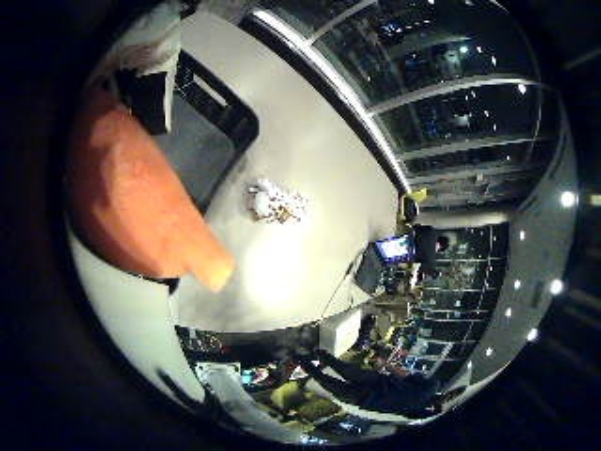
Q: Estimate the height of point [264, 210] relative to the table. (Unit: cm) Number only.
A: 6.5
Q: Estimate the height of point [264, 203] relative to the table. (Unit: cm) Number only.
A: 6.4
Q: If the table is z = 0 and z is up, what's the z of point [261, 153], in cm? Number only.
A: 0.0
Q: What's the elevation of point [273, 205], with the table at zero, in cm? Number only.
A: 8.3
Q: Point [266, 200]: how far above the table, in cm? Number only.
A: 6.8
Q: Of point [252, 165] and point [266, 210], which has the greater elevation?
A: point [266, 210]
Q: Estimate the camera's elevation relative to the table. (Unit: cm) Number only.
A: 37.5
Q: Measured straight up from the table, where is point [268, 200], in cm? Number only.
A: 7.3
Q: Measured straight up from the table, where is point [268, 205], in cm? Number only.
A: 7.4
